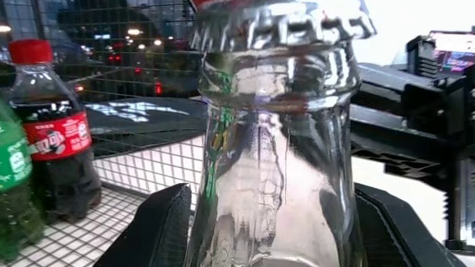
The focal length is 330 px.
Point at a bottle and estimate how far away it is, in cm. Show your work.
Pixel: (51, 114)
Edges: (27, 39), (80, 219)
Apparent size = √((80 − 27)² + (219 − 39)²) = 188 px
Physical size ≈ 16.0 cm
Distance = focal length × physical size ÷ apparent size = 330 × 16.0 ÷ 188 = 28.1 cm
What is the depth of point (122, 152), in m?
0.481
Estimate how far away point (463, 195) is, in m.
0.129
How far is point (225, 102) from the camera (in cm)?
7.4
